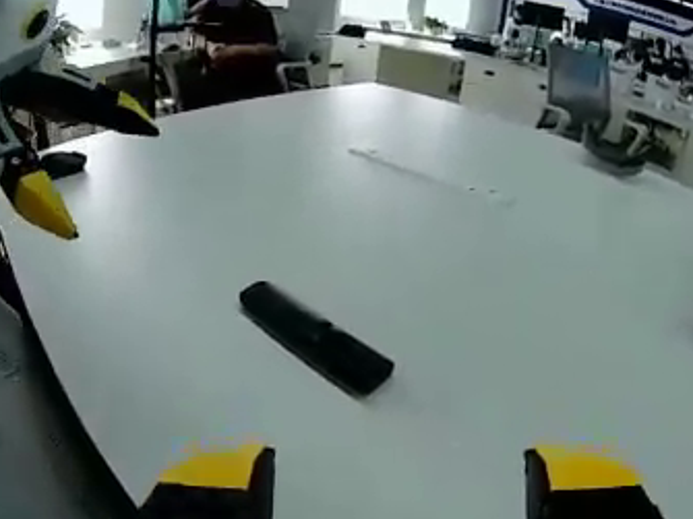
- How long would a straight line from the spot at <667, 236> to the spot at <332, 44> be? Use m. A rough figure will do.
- Around 3.44 m.
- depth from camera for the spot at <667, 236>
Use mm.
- Its depth is about 572 mm.
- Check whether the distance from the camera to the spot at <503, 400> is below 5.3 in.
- No
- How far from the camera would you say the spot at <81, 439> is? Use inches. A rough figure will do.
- Depth: 10 in.
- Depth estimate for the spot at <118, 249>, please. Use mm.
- About 460 mm from the camera.
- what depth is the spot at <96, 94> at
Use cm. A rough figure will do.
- Roughly 28 cm.
